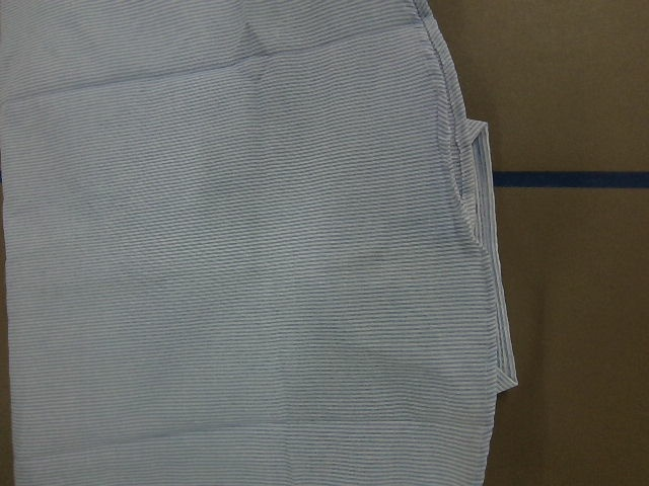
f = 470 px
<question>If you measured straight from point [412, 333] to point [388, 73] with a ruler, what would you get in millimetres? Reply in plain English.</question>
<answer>I get 159 millimetres.</answer>
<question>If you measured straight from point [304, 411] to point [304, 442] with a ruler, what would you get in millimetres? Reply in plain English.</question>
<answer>I get 19 millimetres.</answer>
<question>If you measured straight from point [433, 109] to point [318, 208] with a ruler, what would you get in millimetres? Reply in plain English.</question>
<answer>I get 91 millimetres.</answer>
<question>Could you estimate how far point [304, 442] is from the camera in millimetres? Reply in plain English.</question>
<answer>About 293 millimetres from the camera.</answer>
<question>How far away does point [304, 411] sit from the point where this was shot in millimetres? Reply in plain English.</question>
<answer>It's about 295 millimetres away.</answer>
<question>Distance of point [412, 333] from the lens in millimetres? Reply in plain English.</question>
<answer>That's 280 millimetres.</answer>
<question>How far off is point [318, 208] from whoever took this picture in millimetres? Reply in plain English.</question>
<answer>297 millimetres or so.</answer>
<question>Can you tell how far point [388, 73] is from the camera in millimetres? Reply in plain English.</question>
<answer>Its depth is about 288 millimetres.</answer>
